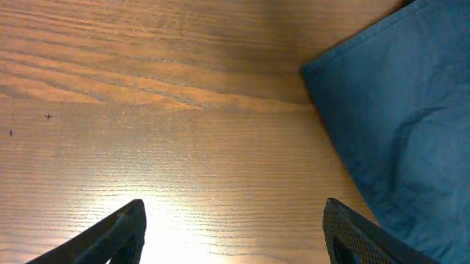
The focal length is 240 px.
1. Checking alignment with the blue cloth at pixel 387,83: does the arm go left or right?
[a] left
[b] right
b
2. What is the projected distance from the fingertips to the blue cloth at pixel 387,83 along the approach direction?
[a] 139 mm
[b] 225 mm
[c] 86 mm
b
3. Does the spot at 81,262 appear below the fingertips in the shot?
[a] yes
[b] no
a
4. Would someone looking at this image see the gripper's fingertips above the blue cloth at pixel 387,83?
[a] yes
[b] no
b
